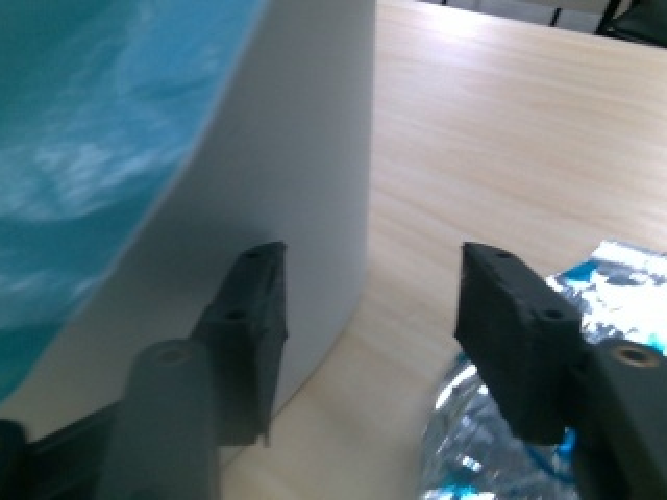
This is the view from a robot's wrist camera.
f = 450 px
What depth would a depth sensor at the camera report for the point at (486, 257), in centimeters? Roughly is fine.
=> 9 centimetres
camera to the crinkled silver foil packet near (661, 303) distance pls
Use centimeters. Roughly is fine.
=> 17 centimetres
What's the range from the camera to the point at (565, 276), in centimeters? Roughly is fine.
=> 18 centimetres
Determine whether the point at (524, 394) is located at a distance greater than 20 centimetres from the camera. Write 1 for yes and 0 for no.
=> 0
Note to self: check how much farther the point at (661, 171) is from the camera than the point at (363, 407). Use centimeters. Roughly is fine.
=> 7 centimetres
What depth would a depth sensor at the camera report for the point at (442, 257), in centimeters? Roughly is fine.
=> 21 centimetres
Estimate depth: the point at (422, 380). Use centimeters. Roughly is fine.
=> 17 centimetres
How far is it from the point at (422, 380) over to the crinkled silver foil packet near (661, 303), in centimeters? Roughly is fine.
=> 9 centimetres
